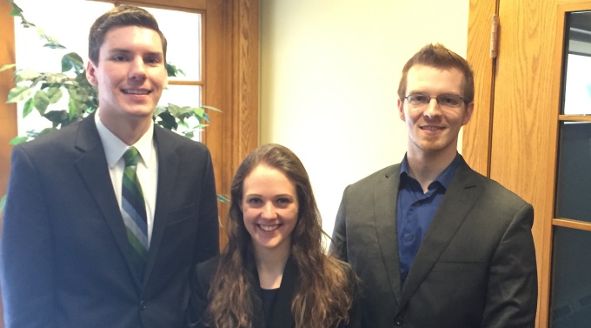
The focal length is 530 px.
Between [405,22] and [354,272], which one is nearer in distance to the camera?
[354,272]

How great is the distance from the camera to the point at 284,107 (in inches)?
106

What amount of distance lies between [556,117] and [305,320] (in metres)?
0.95

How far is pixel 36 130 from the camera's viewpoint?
200 centimetres

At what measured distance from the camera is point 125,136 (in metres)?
1.34

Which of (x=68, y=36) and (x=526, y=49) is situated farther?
(x=68, y=36)

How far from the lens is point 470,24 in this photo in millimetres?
1743

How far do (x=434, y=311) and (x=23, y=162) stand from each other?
1006mm

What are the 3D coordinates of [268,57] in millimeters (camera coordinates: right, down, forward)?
(-142, -550, 2771)

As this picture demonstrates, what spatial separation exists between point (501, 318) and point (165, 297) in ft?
2.67

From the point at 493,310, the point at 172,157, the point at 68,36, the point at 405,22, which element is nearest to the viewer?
the point at 493,310

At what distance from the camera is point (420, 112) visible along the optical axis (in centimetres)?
129

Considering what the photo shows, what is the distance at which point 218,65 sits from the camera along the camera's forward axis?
2.77 meters

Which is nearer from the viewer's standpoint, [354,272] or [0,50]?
[354,272]

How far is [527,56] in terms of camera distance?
5.31 feet

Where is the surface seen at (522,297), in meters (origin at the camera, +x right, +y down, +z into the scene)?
(0.50, 0.29, 1.18)

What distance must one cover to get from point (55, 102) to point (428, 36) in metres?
1.36

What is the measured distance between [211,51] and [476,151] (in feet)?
4.99

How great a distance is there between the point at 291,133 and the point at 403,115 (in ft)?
4.41

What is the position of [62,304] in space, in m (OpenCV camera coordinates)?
(-0.56, 0.34, 1.29)

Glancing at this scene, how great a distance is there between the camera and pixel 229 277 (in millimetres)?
1319

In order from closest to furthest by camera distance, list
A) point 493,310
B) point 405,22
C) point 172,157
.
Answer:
1. point 493,310
2. point 172,157
3. point 405,22

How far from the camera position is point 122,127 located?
134cm
